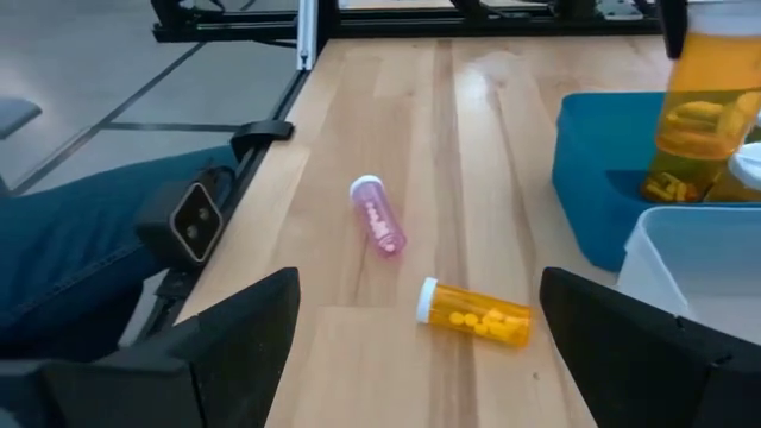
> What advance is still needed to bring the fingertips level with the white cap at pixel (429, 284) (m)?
0.100 metres forward.
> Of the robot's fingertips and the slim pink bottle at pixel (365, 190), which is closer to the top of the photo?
The slim pink bottle at pixel (365, 190) is closer to the top edge than the robot's fingertips.
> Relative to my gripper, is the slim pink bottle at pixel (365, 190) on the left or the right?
Left!
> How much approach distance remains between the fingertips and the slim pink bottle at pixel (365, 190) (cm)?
Roughly 18.2 centimetres ahead of the tips.
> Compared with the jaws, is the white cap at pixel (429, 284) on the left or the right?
My answer: right.
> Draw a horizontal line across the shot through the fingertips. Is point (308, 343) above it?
No.
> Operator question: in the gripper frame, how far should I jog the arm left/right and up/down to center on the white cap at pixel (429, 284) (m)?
Go 0.017 metres right and 0.061 metres down.
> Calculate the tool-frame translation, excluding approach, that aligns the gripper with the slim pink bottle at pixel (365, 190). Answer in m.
Shift 0.023 metres left and 0.029 metres down.
